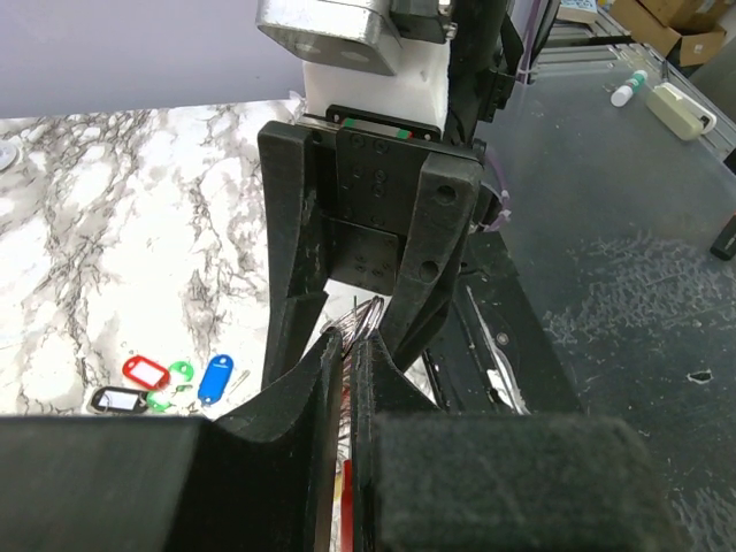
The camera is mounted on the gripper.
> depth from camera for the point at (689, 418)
413 mm.
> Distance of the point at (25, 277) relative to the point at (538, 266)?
541 mm.
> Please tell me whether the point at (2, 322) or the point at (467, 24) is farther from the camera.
The point at (2, 322).
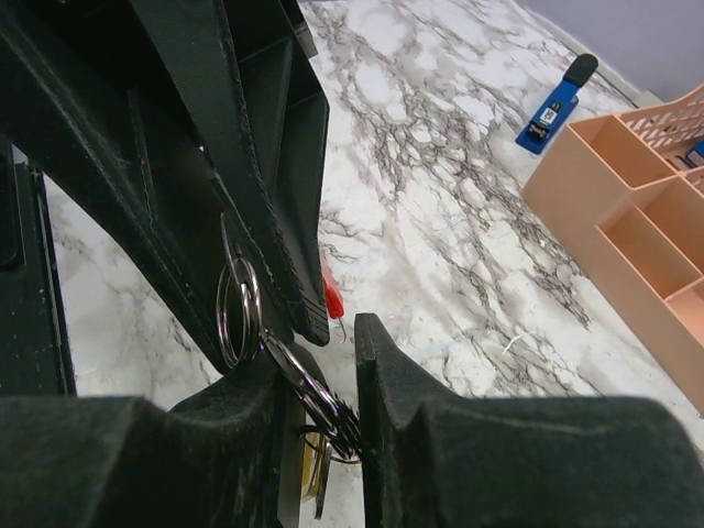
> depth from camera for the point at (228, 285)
103 mm.
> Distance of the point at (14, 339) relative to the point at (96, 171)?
272 mm.
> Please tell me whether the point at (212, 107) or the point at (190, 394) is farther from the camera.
The point at (190, 394).
